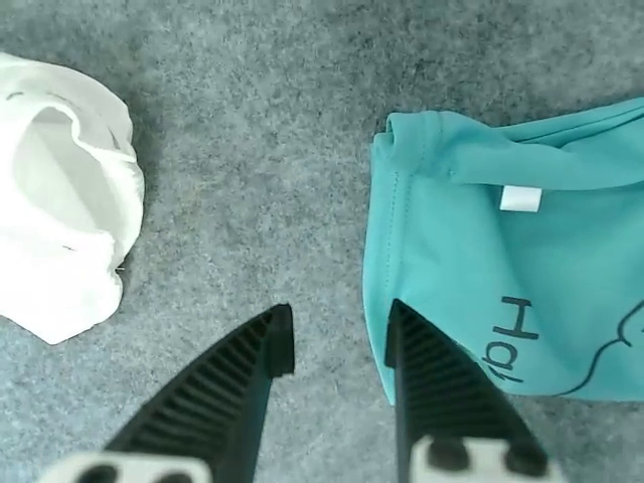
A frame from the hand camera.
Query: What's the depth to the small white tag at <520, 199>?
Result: It's roughly 192 millimeters from the lens.
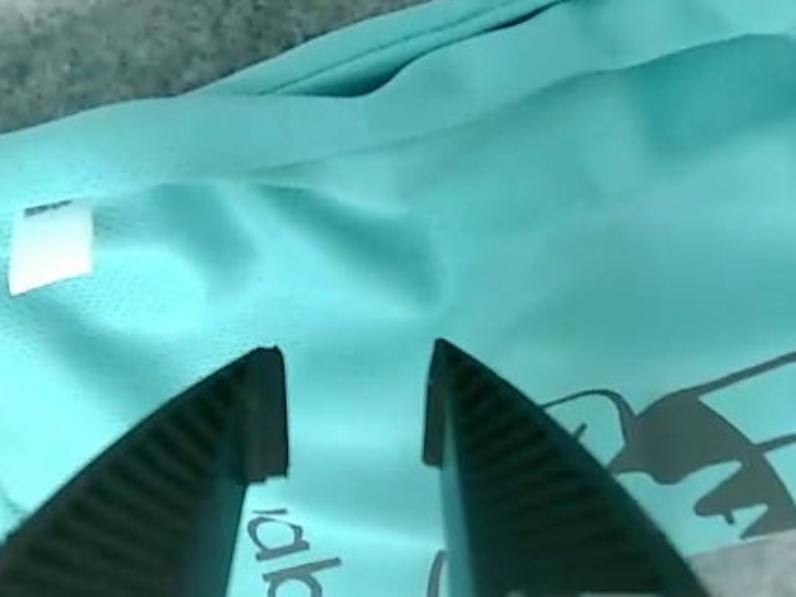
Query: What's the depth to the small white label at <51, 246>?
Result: It's roughly 122 millimeters from the lens.
